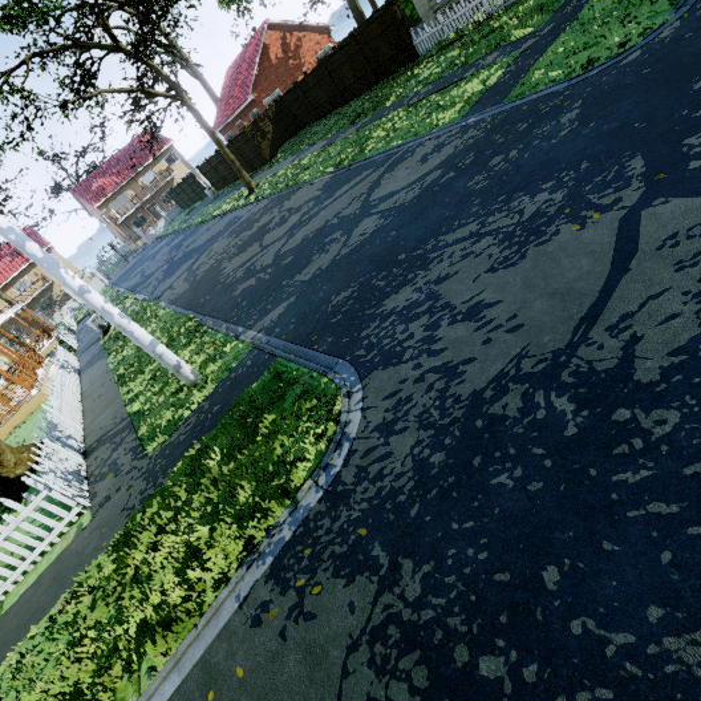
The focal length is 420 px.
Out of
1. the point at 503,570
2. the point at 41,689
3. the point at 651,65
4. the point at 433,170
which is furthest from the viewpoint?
the point at 433,170

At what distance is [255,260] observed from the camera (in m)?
12.9

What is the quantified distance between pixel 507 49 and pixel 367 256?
842cm

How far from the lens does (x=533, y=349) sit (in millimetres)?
3908

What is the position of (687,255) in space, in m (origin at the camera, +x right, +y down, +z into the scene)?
(2.89, -0.81, 3.57)

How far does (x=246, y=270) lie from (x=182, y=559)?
9325mm

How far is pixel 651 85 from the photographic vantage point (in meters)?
5.83

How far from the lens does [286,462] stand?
5.01 meters

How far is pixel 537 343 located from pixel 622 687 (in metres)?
2.58

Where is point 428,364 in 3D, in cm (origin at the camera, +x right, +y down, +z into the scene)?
(87, 15, 469)

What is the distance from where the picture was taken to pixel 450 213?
695 cm

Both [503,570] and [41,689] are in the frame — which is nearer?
[503,570]

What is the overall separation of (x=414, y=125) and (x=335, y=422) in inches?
415

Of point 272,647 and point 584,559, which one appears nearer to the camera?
point 584,559

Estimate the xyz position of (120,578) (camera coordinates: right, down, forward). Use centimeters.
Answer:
(-291, 288, 545)

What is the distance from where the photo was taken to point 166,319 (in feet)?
48.0

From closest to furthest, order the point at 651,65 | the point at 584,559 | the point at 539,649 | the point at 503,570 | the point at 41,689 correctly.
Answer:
the point at 539,649 → the point at 584,559 → the point at 503,570 → the point at 41,689 → the point at 651,65

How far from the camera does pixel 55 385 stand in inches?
510

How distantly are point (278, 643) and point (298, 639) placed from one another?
0.70ft

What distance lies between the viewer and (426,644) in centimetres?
277

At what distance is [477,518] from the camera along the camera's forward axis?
3.14 meters

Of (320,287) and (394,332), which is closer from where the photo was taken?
(394,332)

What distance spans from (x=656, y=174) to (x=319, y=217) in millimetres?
8625
